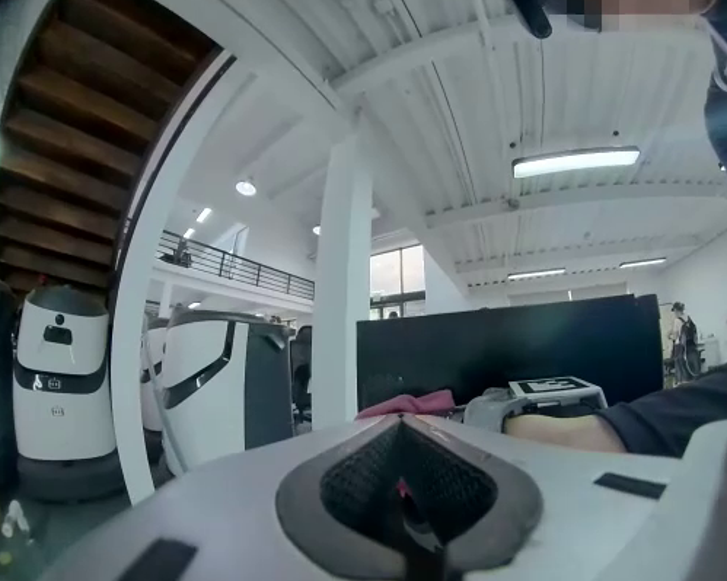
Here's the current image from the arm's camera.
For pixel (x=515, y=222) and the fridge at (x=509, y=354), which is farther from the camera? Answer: pixel (x=515, y=222)
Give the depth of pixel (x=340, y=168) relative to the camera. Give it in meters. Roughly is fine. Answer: 1.42 meters
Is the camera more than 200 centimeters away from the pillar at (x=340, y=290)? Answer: nope
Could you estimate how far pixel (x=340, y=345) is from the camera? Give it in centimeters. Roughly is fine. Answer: 108 centimeters
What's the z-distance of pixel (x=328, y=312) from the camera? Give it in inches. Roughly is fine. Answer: 46 inches
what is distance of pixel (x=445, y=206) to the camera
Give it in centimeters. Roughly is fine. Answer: 259 centimeters
